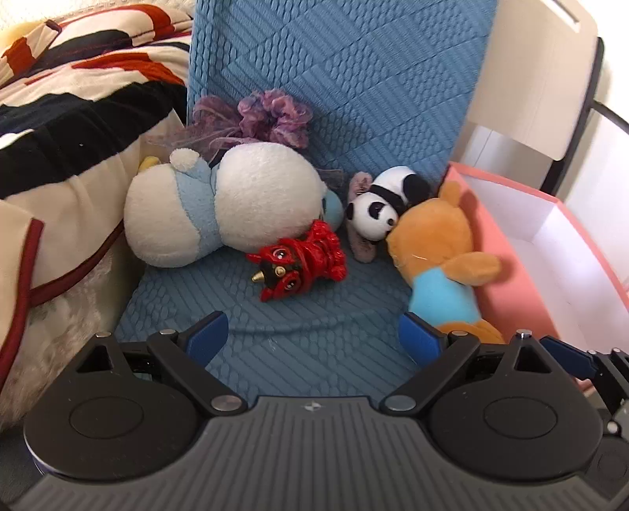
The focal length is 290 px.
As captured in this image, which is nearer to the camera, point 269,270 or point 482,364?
point 482,364

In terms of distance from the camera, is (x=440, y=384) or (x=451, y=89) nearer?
(x=440, y=384)

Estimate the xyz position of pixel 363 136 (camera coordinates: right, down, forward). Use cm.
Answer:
(6.3, -15.5, 35.8)

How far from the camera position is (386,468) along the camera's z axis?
4.2 cm

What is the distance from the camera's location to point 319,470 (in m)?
0.04

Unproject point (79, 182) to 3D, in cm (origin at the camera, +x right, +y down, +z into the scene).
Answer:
(-20.9, -6.6, 19.4)

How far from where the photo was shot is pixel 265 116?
1.036 ft

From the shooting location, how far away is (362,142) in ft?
1.19

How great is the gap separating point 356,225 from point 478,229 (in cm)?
15.7

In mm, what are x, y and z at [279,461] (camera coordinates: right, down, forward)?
(-6, 38, 44)

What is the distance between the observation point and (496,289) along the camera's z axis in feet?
0.93

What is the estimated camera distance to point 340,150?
37.4 centimetres

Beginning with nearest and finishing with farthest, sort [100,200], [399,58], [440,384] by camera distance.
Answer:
[440,384]
[100,200]
[399,58]

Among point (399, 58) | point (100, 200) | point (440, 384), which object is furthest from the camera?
point (399, 58)

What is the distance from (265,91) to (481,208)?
296 mm

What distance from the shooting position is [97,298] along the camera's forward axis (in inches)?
8.87

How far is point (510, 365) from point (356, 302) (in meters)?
0.26

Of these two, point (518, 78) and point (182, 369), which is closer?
point (182, 369)

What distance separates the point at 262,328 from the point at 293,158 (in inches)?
6.84

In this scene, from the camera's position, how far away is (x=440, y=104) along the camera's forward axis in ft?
1.04

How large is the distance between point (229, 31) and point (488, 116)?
0.40 metres

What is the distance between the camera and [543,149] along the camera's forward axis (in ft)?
1.38

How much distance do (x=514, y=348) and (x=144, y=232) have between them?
0.30m
